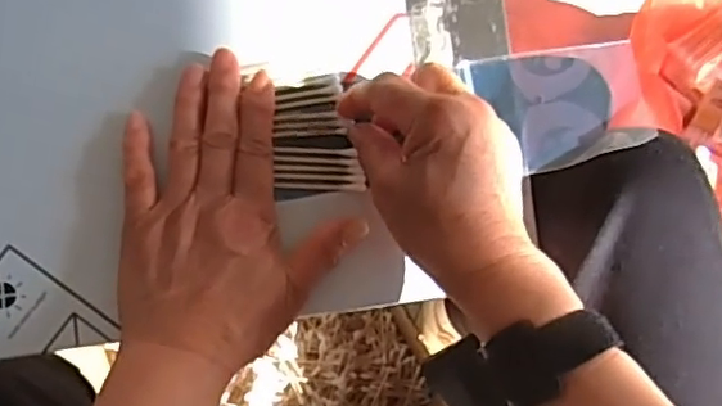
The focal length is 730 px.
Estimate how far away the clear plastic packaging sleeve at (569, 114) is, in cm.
40.5
